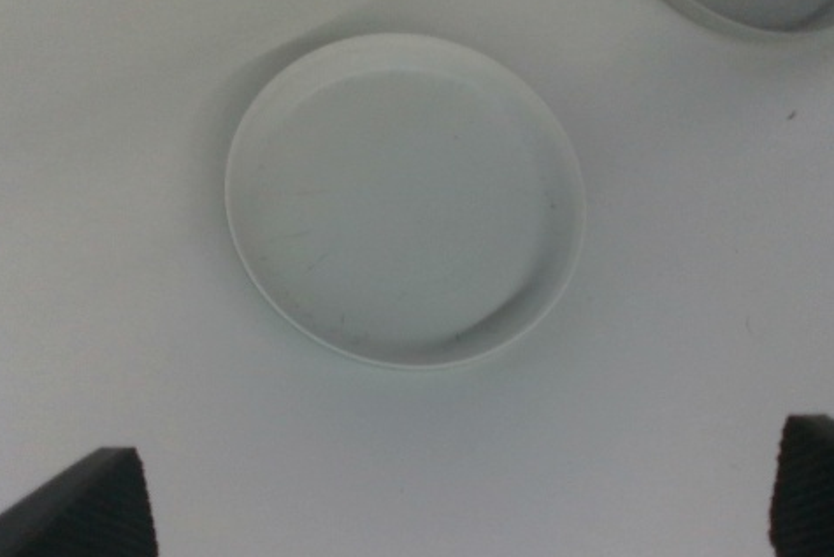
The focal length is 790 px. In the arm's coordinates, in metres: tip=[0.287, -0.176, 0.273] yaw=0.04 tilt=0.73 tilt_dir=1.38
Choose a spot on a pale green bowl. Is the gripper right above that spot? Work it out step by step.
Pale green bowl: at (404, 197)
Going straight down, the gripper lands at: (331, 549)
Gap right in the picture ≈ 0.037 m
Gap up in the picture ≈ 0.178 m
Picture right, in the arm's axes = (cos(yaw), sin(yaw)) = (cos(0.04), sin(0.04)) = (0.999, 0.040)
Picture up, in the arm's axes = (-sin(yaw), cos(yaw)) = (-0.040, 0.999)
Move = gap right × picture right + gap up × picture up = 0.037 × (0.999, 0.040) + 0.178 × (-0.040, 0.999) = (0.030, 0.179) m
Goal = tip + move = (0.287, -0.176) + (0.030, 0.179) = (0.317, 0.003) m
Length of the move = √(0.030² + 0.179²) = 0.181 m
Lined up (within 0.02 m)? 0.181 ≥ 0.02, so no
